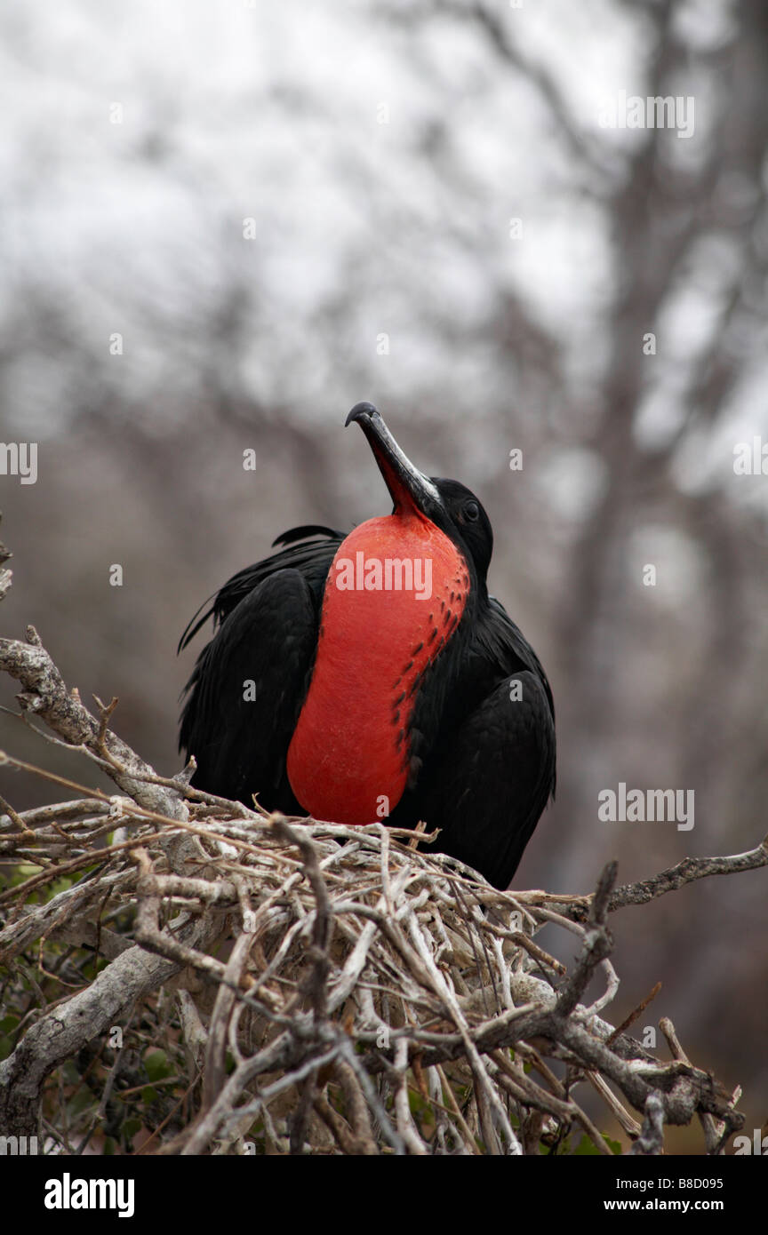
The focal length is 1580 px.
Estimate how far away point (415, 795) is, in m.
1.364
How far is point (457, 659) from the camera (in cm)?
134.5
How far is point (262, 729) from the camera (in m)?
1.327
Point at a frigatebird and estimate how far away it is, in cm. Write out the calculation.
Pixel: (380, 677)
Edge pixels: (276, 540), (516, 866)
Apparent span = √((516 - 276)² + (866 - 540)²) = 405 px
Real span ≈ 34.0 cm
Depth = focal length · real span / apparent span = 1580 · 34.0 / 405 = 132.6 cm
